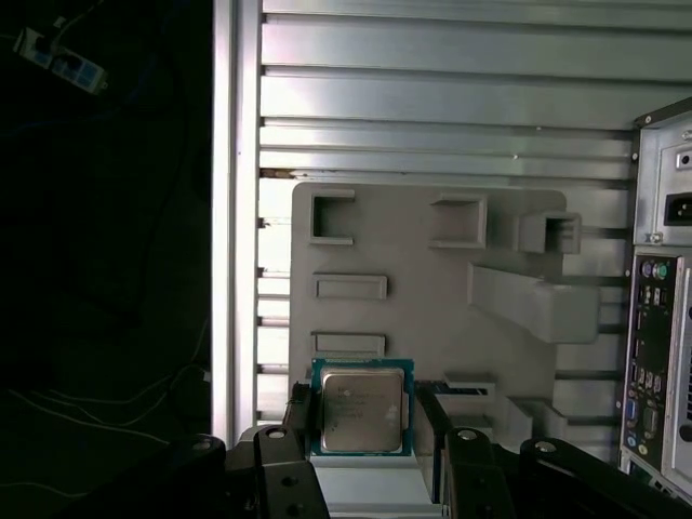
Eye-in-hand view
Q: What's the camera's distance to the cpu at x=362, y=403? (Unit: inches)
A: 6.1 in
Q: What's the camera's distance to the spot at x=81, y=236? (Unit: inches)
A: 46.0 in
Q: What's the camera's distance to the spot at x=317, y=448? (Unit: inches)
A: 6.0 in
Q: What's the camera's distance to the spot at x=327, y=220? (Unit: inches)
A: 13.2 in
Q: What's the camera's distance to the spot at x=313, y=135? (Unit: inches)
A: 13.3 in
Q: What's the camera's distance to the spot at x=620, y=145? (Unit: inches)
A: 13.4 in
